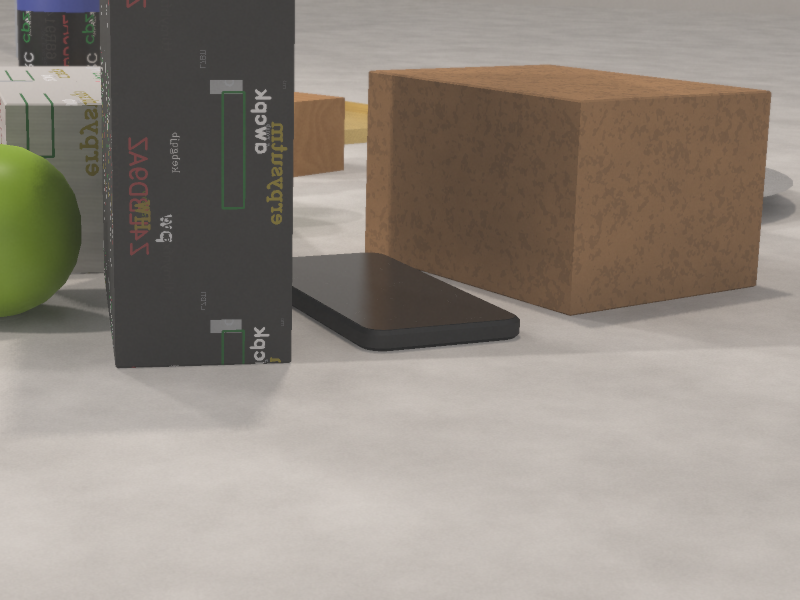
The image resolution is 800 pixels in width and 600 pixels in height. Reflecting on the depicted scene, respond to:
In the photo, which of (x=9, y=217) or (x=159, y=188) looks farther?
(x=9, y=217)

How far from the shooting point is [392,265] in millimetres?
698

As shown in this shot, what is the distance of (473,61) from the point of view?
6.539ft

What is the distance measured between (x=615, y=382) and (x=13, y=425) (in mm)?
207

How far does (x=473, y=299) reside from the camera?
63.6 centimetres

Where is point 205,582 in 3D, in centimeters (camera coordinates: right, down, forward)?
(-4.6, 6.7, 37.2)

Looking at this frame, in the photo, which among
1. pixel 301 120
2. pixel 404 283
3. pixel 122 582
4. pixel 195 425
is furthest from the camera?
pixel 301 120

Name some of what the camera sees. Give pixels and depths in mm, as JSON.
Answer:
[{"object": "box", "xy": [567, 182], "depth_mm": 638}]

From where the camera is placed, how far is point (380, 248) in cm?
75.2

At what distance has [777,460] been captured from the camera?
1.548 ft

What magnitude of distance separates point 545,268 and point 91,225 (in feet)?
0.670

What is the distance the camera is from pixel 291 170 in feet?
1.799

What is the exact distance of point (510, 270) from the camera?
67.4cm

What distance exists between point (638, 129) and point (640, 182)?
2.3 cm

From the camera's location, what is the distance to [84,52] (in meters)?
1.076

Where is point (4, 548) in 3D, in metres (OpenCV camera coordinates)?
(-0.099, 0.062, 0.389)

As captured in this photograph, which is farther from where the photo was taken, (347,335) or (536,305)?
(536,305)

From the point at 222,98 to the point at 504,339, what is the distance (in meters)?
0.148
